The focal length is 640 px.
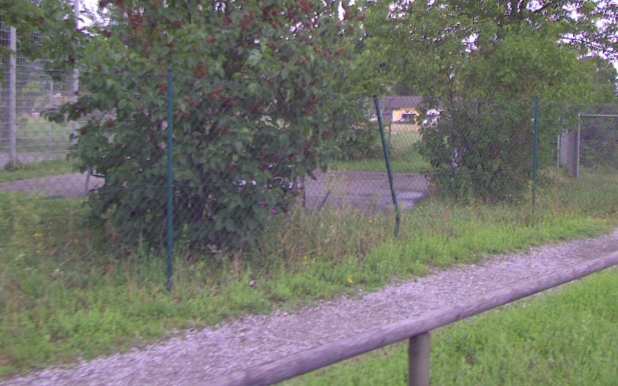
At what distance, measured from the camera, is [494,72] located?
36.1ft

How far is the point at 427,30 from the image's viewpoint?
1210 centimetres

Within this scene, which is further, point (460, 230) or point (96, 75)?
point (460, 230)

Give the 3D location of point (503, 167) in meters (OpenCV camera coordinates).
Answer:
(3.82, -0.51, 12.81)

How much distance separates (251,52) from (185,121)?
2.76 ft

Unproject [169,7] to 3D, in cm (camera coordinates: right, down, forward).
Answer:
(-164, -208, 724)

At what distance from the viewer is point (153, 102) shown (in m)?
5.50

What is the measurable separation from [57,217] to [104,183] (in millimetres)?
2287

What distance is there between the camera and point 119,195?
635 centimetres

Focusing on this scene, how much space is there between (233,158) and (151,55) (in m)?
1.28

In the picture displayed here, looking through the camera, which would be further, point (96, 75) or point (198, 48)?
point (198, 48)

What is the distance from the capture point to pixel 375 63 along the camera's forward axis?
2116 cm

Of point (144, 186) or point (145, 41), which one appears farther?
point (145, 41)

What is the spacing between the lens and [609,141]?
65.8 feet

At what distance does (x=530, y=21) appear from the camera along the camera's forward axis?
14.1m

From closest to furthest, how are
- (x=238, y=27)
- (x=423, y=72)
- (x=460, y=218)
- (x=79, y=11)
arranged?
(x=238, y=27) < (x=79, y=11) < (x=460, y=218) < (x=423, y=72)

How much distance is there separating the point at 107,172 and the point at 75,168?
378mm

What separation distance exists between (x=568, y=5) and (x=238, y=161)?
38.1 ft

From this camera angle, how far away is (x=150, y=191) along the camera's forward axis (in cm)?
585

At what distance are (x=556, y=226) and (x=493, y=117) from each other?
378 cm

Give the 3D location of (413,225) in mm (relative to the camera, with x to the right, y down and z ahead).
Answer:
(1394, 407, 8790)

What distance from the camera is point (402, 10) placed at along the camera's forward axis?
14303 mm

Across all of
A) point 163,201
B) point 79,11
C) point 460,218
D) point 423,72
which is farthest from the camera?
point 423,72
